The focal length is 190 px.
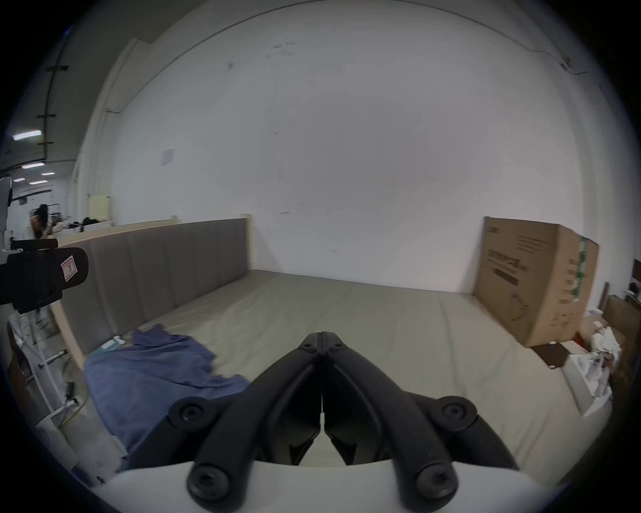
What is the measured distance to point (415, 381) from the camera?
388 millimetres

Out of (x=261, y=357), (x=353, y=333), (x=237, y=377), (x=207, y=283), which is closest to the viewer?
(x=237, y=377)

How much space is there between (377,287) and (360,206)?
473mm

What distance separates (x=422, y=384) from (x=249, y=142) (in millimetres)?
1557

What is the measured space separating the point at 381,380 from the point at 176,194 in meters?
2.011

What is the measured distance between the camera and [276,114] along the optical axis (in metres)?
1.031

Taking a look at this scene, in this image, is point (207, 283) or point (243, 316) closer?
point (243, 316)

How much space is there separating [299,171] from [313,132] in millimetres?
273

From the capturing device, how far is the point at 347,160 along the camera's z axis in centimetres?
100.2

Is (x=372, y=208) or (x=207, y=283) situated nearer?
(x=207, y=283)

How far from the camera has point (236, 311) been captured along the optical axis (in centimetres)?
71.0

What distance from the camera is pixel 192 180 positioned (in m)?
1.312

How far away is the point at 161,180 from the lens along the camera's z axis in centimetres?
141.8

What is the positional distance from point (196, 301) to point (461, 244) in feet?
4.755

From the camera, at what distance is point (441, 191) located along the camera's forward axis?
898mm

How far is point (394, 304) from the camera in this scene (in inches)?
33.03

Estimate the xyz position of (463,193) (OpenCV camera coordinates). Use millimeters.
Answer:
(829, -367, 859)

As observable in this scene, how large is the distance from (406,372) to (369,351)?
133mm

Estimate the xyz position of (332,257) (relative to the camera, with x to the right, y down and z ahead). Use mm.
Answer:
(73, 5, 1152)

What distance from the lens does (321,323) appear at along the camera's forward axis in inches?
26.61

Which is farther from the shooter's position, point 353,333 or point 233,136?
point 233,136

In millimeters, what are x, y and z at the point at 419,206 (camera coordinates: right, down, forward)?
(557, -282, 956)

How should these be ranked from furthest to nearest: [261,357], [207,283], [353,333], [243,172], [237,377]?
[243,172]
[207,283]
[353,333]
[261,357]
[237,377]
